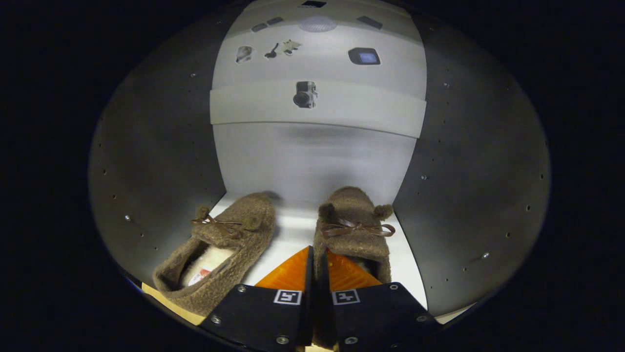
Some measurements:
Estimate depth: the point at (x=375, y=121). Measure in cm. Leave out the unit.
20.1
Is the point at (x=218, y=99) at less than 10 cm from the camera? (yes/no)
no
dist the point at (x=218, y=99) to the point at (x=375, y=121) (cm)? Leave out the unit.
24.9
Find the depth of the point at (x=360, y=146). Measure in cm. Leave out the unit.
22.5
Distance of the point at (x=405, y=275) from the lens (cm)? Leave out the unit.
15.8
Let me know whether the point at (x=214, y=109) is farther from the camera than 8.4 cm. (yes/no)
yes
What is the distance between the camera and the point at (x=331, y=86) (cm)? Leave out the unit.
18.0
